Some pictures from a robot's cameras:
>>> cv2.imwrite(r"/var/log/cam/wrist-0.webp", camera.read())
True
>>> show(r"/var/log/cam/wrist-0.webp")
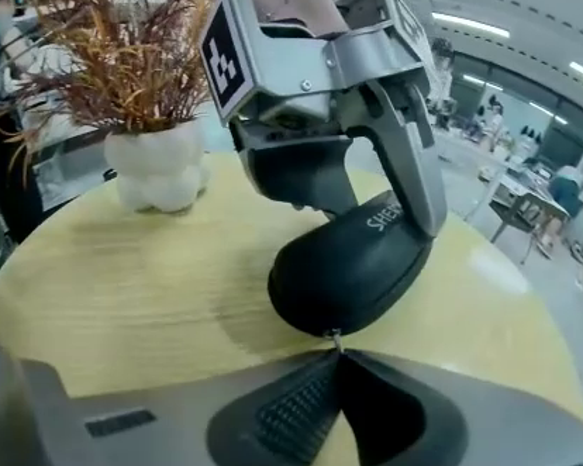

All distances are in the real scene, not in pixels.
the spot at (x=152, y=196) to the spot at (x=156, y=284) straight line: 9.1 centimeters
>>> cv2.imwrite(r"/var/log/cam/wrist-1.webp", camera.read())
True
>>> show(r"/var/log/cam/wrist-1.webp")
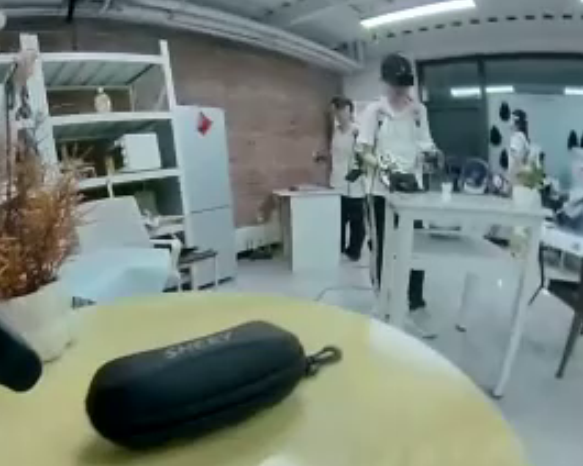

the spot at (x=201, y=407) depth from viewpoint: 17.9 centimeters
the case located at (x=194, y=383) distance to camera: 18.1 centimeters
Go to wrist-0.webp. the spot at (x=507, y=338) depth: 10.6 centimeters
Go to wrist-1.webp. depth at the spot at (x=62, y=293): 30.0 centimeters
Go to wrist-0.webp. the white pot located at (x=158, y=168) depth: 17.8 centimeters
